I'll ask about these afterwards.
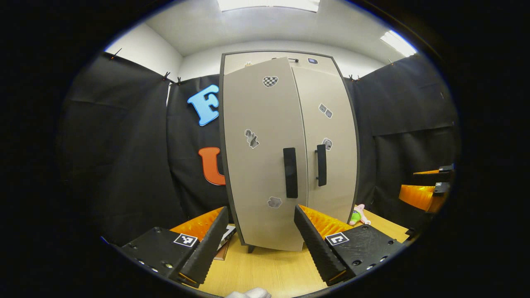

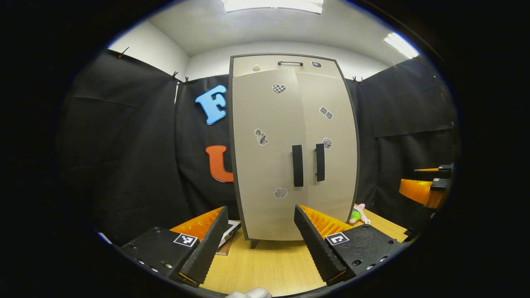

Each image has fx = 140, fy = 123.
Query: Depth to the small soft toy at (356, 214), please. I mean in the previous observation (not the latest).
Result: approx. 20.3 inches
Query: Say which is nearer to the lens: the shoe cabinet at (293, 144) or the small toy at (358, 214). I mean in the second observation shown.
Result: the shoe cabinet
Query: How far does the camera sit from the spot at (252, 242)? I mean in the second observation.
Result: approx. 21.4 inches
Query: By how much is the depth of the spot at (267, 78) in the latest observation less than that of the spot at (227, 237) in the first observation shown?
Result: 5.9 inches
